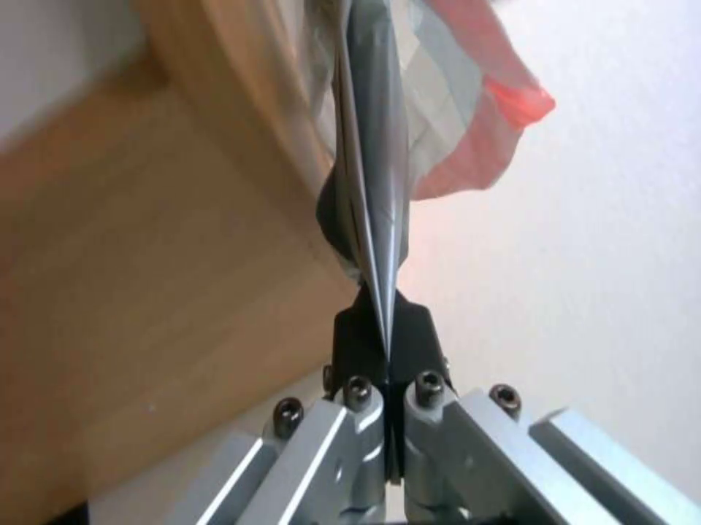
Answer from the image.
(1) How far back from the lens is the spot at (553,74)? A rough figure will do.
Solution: 38 centimetres.
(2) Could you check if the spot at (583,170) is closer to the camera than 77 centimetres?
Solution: Yes.
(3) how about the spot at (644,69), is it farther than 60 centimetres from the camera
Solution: No.
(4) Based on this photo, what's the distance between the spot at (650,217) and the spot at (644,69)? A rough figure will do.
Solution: 12 centimetres.
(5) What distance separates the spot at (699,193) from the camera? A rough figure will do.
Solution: 33 centimetres.
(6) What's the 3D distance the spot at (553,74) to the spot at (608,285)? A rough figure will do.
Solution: 18 centimetres.
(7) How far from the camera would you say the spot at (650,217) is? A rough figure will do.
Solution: 33 centimetres.
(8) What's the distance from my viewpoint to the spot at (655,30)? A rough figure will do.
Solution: 36 centimetres.
